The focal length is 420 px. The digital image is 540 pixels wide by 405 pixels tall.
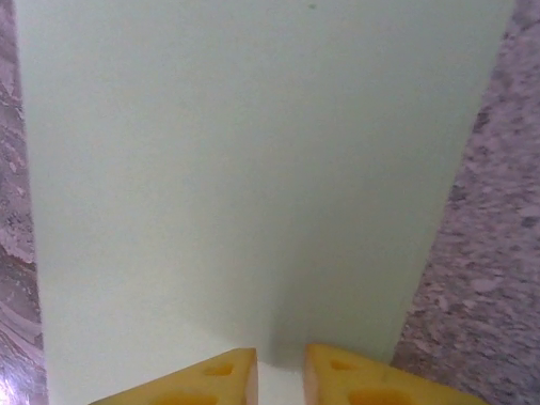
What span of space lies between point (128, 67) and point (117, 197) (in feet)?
0.104

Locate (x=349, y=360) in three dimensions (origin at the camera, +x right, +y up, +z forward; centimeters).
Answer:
(1.6, -3.1, 8.1)

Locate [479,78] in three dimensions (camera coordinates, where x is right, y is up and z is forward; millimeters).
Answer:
(32, 19, 63)

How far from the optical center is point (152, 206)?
0.101m

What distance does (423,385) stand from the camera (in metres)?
0.070

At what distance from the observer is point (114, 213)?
0.107 meters

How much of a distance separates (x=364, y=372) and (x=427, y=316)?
1.6 centimetres

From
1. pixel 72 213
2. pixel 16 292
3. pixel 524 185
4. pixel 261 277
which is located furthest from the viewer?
pixel 16 292

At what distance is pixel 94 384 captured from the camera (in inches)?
5.29

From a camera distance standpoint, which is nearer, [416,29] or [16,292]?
[416,29]

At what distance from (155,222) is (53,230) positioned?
0.127ft

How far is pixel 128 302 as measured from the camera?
0.115m

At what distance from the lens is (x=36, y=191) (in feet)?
0.388

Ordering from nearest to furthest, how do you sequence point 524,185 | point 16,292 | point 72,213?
point 524,185
point 72,213
point 16,292

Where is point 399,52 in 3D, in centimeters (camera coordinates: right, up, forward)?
(2.1, 2.4, 6.7)

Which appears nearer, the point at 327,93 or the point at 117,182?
the point at 327,93

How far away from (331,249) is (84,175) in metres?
0.067

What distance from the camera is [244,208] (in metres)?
0.089

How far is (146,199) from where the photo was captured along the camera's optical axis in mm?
101

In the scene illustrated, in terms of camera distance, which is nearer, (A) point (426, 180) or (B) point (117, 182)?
(A) point (426, 180)

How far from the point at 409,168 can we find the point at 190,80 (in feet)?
0.154

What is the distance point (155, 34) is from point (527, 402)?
0.101 meters

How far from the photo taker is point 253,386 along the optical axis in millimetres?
84
